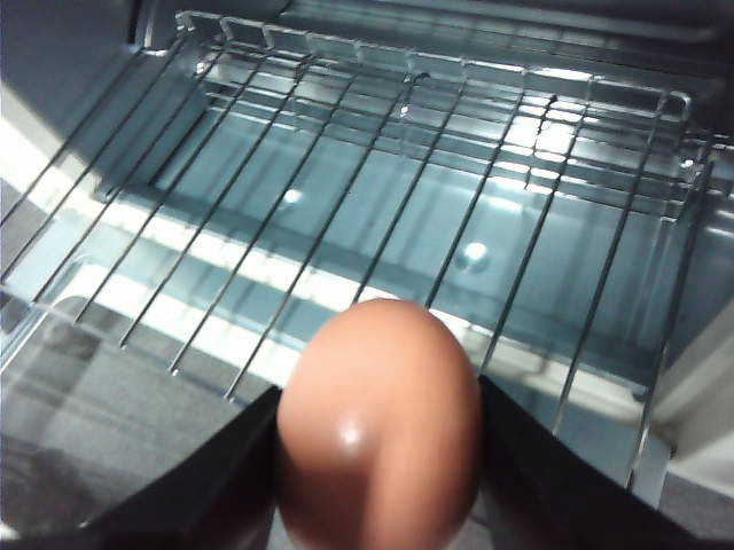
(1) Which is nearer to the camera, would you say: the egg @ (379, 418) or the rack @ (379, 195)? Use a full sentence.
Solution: Comparing how far the egg @ (379, 418) and the rack @ (379, 195) are from the camera, the nearer is the egg.
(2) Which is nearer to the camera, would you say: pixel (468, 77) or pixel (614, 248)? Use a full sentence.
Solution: Comparing how far pixel (468, 77) and pixel (614, 248) are from the camera, the nearer is pixel (614, 248).
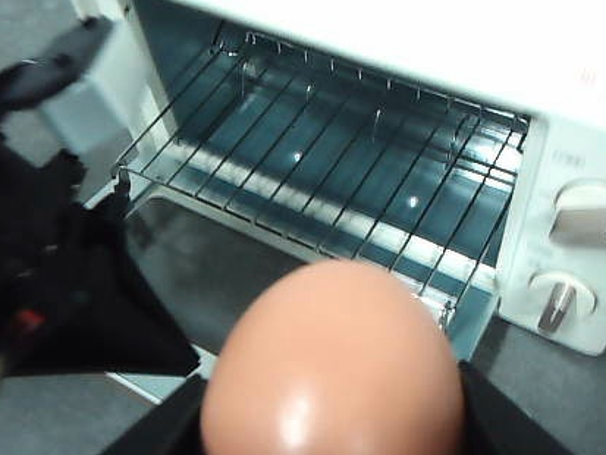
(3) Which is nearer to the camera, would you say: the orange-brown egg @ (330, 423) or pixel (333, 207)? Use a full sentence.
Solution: Comparing how far the orange-brown egg @ (330, 423) and pixel (333, 207) are from the camera, the nearer is the orange-brown egg @ (330, 423).
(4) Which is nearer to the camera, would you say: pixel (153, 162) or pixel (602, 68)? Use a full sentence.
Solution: Comparing how far pixel (153, 162) and pixel (602, 68) are from the camera, the nearer is pixel (602, 68).
